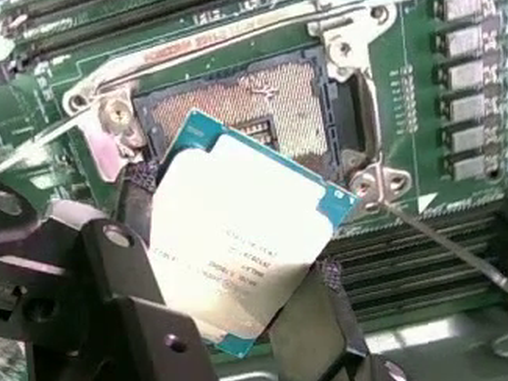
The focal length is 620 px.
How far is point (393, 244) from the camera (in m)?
0.219
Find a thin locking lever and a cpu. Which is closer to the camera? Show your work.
Thin locking lever: pixel (458, 247), depth ~ 21.9 cm
Cpu: pixel (244, 244), depth ~ 14.8 cm
Depths: 14.8 < 21.9
Closer to the camera: cpu
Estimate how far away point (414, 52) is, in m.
0.184
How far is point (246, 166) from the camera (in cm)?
13.9
